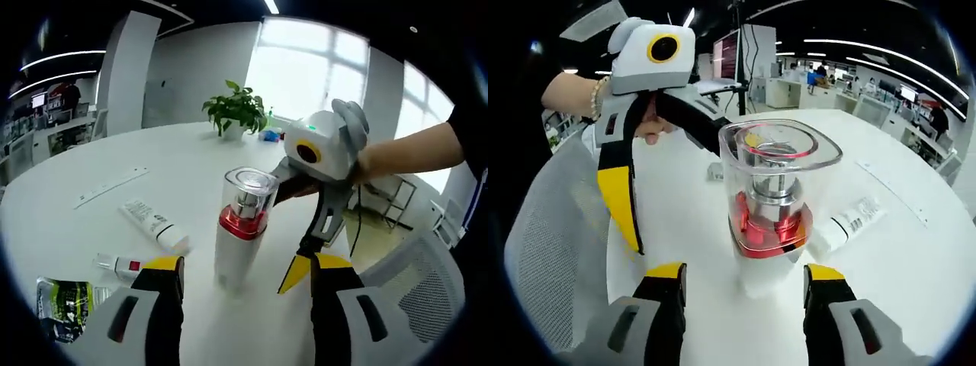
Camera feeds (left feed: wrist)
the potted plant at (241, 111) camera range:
83.0 cm
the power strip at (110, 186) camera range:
31.3 cm
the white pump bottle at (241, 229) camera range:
12.9 cm
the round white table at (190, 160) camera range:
55.8 cm
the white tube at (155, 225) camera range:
22.6 cm
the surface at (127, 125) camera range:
218.4 cm
